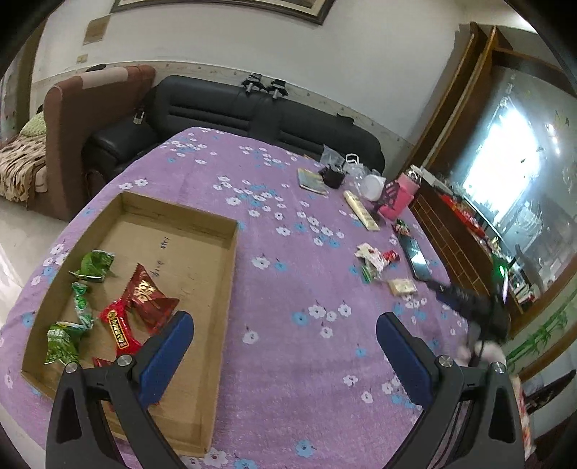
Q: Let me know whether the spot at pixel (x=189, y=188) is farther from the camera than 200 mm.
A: yes
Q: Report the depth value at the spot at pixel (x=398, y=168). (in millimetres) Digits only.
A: 1780
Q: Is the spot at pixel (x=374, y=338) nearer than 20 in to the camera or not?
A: yes
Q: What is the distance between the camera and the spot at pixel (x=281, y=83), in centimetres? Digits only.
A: 123.1
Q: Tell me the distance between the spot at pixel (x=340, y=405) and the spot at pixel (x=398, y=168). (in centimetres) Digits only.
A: 208.2
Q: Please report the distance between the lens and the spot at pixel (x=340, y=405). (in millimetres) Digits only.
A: 208
